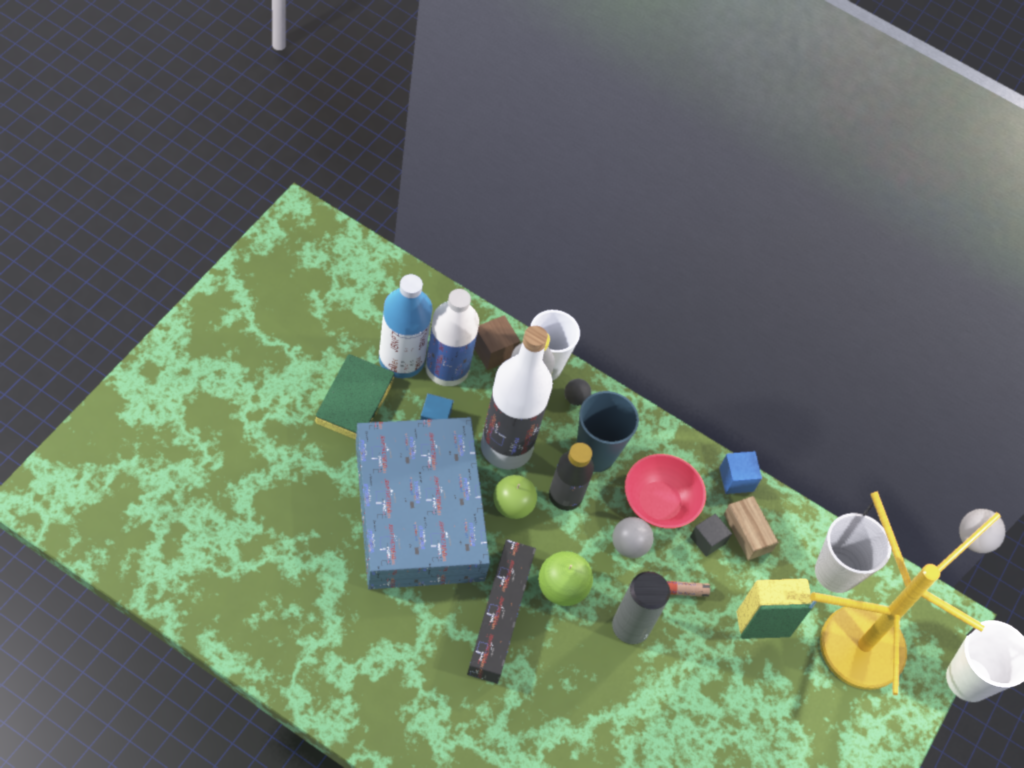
[request] At what distance from the camera does the box seen at (501, 612) appear?
A: 7 ft
B: 4 ft
C: 2 ft
D: 3 ft
[reply] A
[request] Camera distance of the cup seen at (853, 550)?
A: 10 ft
B: 7 ft
[reply] B
[request] Of pixel (0, 471) and pixel (721, 464), which is a longer way from the camera?
A: pixel (0, 471)
B: pixel (721, 464)
[reply] A
[request] Find the depth of the bottle seen at (405, 328).
A: 13 ft
B: 7 ft
C: 24 ft
[reply] B
[request] How far back from the lens is pixel (558, 418)?
A: 7 ft
B: 5 ft
[reply] A
[request] I need to know if pixel (438, 333) is closer than 3.6 ft to the camera.
A: No
B: Yes
[reply] A
[request] how far away is pixel (756, 607) from the camera in this shot
A: 14 ft
B: 6 ft
C: 61 ft
D: 29 ft
[reply] B
